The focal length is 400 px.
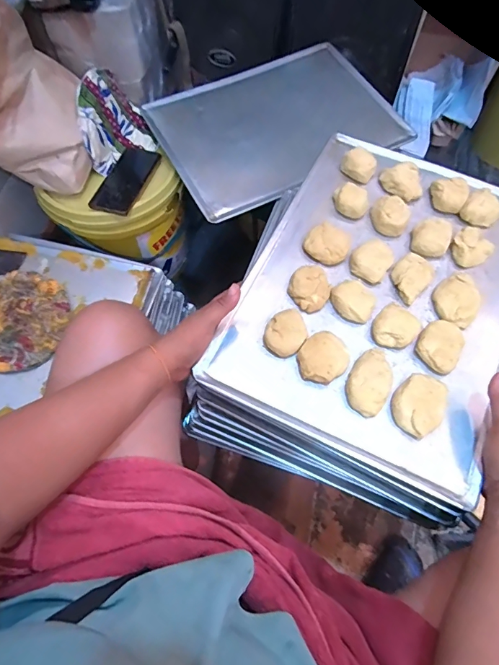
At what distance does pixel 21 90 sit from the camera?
0.649m

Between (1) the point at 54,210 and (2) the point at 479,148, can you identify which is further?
(2) the point at 479,148

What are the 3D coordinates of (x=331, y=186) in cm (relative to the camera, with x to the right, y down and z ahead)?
(12.2, -21.7, 59.9)

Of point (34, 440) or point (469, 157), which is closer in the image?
point (34, 440)

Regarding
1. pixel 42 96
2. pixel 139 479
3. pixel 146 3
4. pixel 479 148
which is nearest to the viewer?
pixel 139 479

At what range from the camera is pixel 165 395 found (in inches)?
19.23

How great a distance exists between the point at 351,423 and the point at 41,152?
2.307 feet

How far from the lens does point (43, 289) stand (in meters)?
0.721

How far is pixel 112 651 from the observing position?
0.784 feet

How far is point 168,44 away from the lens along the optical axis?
84.2 centimetres

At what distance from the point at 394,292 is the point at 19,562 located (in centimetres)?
50.8

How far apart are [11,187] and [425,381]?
2.852ft

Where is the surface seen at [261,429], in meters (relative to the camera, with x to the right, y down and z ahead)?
(0.015, 0.119, 0.494)

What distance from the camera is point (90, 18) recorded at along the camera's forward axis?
68.7cm

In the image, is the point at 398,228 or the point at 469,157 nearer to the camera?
the point at 398,228

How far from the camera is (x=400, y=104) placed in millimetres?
1171

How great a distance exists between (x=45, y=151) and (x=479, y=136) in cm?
113.6

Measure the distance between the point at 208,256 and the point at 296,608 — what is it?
86.3 cm

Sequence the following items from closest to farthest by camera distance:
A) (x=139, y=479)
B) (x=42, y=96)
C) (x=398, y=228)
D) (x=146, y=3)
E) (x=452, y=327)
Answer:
(x=139, y=479) < (x=452, y=327) < (x=398, y=228) < (x=42, y=96) < (x=146, y=3)

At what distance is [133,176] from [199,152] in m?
0.136

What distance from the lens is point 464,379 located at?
0.470m

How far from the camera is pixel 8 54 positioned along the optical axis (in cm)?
65.0

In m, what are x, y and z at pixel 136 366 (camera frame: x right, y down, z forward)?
(-0.117, 0.035, 0.416)
